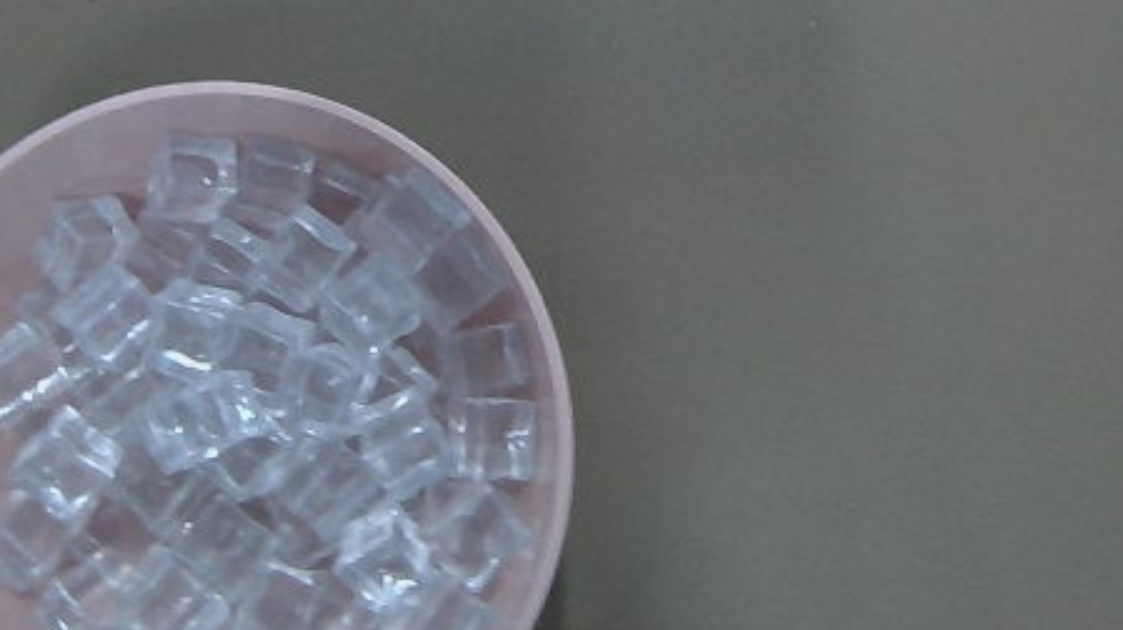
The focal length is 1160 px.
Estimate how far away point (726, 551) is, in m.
0.40
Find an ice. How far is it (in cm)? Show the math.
Position in the image: (196, 168)
Edges: (148, 177), (236, 177)
Size in the image = 236 - 148 = 88 px
Actual size ~ 2.7 cm
Depth = focal length * actual size / size in the image = 1160 * 2.7 / 88 = 35.6 cm
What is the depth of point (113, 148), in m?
0.35
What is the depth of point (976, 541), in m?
0.40
